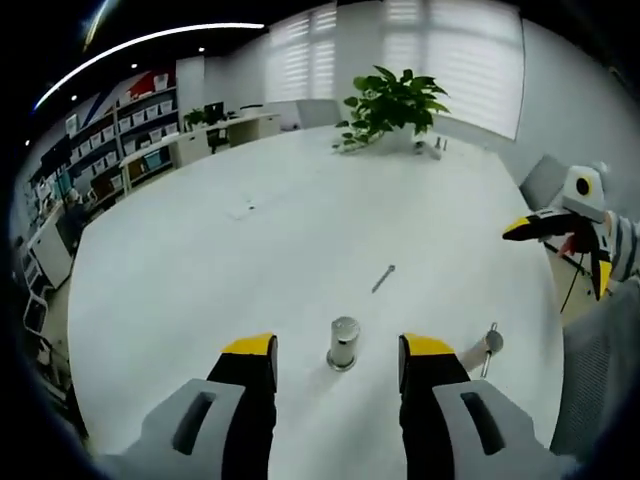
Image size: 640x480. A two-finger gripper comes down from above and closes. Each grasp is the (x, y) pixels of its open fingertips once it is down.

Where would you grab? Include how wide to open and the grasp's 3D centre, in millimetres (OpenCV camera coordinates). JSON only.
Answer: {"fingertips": [[316, 342], [369, 348]], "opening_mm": 41, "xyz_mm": [7, 78, 152]}

